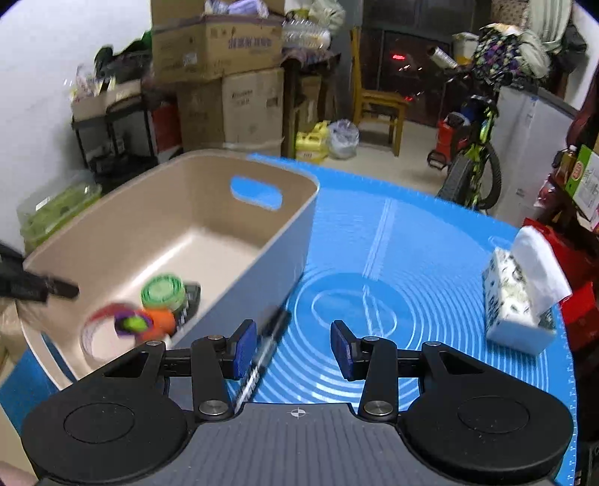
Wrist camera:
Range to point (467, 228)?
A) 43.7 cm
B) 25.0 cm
A)
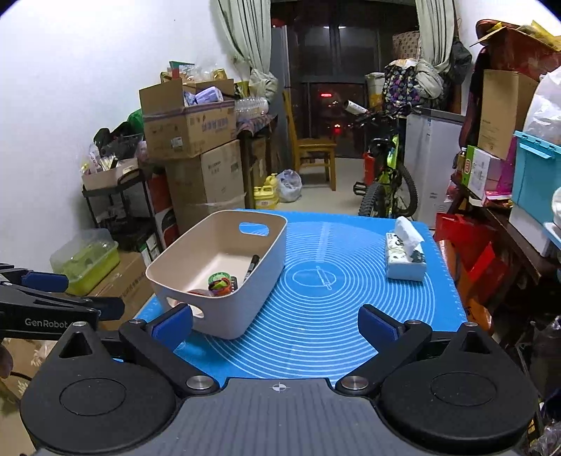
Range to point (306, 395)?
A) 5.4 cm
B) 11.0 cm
A)
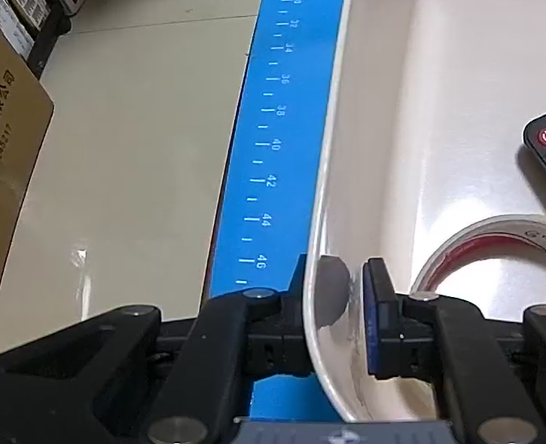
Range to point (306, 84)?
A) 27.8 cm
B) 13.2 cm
A)
